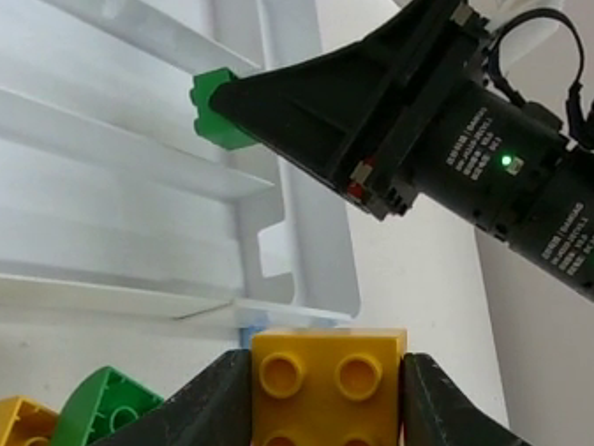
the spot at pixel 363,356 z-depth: 13.8cm
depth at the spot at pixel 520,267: 83.5cm
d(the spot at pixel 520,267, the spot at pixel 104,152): 61.6cm
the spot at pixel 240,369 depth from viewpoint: 13.2cm
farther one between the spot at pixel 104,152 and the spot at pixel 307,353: the spot at pixel 104,152
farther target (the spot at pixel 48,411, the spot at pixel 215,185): the spot at pixel 215,185
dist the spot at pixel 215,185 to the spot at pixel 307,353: 27.7cm
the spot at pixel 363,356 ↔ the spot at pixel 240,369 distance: 2.5cm
